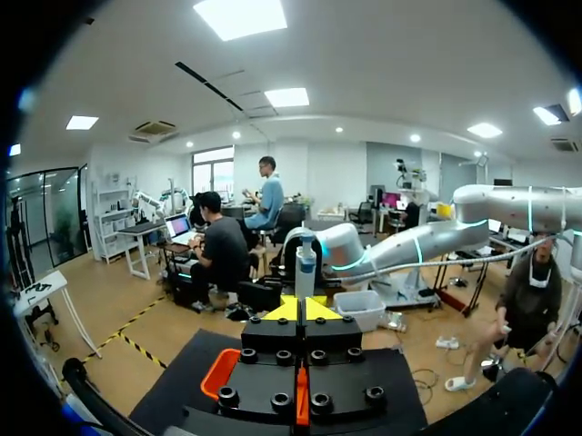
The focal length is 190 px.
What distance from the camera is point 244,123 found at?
3278mm

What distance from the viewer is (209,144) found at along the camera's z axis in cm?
457.3

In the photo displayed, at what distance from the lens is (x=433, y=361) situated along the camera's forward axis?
38.95 inches

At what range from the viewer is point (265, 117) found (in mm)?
3208

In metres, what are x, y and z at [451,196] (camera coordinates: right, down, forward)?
(4.677, -0.955, 4.594)

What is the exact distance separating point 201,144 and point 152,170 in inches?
61.30

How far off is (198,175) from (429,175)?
7069 millimetres

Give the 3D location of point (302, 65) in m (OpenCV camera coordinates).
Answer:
(0.020, -1.819, 1.605)

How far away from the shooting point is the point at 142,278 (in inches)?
85.00

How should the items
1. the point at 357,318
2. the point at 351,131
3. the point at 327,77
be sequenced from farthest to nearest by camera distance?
the point at 351,131
the point at 327,77
the point at 357,318

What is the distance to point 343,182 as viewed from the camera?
16.166 ft

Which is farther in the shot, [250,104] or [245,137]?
[245,137]

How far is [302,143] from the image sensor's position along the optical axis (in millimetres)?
4711

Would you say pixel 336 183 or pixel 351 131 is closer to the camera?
pixel 351 131

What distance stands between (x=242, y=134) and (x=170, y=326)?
4.107 m

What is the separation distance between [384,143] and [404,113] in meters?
2.066

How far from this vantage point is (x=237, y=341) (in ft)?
1.739

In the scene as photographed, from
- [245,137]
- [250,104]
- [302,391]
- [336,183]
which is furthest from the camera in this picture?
[336,183]

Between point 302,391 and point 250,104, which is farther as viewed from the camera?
point 250,104

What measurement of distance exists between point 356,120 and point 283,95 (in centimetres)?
156.3

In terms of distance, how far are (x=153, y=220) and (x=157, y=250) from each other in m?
1.251

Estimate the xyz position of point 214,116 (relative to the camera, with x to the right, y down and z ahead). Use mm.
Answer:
(-1601, -2055, 2889)

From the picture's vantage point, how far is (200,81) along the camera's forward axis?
159.5 cm
